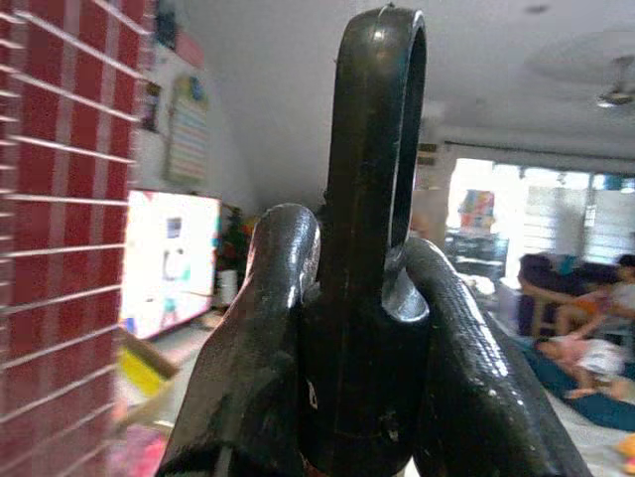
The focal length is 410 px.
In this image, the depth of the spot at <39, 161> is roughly 34.9 centimeters.
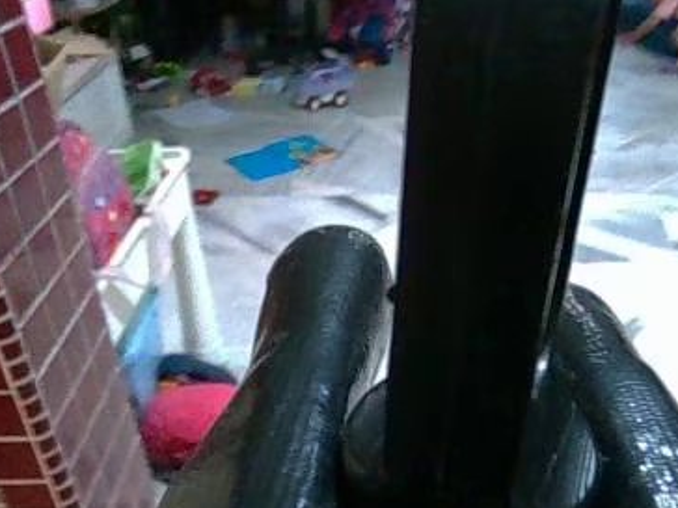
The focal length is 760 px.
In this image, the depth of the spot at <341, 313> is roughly 8.1 centimeters.
